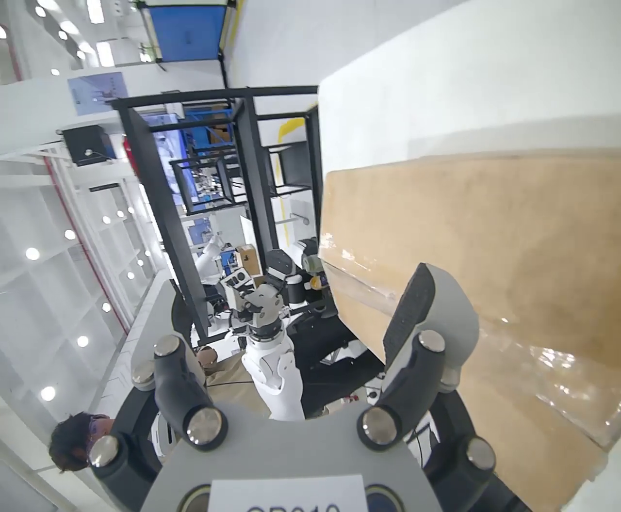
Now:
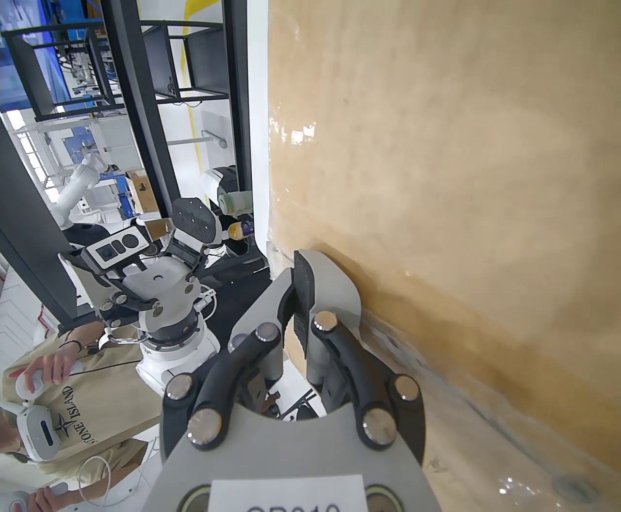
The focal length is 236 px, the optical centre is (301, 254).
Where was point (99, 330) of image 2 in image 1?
[213, 355]
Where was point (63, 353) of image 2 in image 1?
hidden
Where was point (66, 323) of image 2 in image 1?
[202, 339]
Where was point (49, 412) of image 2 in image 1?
hidden
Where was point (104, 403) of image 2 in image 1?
hidden
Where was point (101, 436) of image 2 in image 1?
hidden
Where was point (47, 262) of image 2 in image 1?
[198, 299]
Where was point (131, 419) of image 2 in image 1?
hidden
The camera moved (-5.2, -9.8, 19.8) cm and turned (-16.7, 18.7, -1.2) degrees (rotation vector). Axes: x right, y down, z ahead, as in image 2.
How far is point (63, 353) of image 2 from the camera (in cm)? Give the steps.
Match in image 1: hidden, so can't triangulate
Depth ≈ 62.8 cm
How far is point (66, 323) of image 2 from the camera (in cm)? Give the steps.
Match in image 1: (202, 339)
Lens distortion: too large to triangulate
Depth ≈ 54.7 cm
